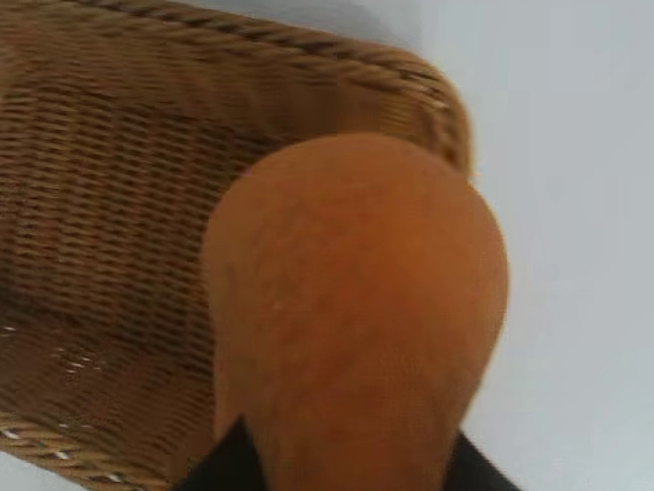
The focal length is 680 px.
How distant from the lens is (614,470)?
0.300 meters

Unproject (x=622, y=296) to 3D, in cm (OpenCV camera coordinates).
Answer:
(13.4, 2.3, 31.0)

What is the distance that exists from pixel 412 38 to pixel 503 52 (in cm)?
4.4

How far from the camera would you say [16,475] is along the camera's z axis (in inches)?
13.67

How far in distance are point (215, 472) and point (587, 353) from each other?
26.2 cm

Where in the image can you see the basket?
(71,256)

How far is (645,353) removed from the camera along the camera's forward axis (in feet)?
1.001

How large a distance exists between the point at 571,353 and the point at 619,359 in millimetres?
21

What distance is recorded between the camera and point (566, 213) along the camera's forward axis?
1.036 ft

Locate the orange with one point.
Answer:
(357,323)

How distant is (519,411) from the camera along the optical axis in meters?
0.309

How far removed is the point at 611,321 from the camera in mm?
309

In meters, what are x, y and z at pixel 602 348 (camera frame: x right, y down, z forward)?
(0.123, 0.046, 0.308)

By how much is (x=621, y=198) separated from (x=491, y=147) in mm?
63

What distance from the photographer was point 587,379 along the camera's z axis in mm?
307

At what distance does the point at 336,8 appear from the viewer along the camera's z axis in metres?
0.340
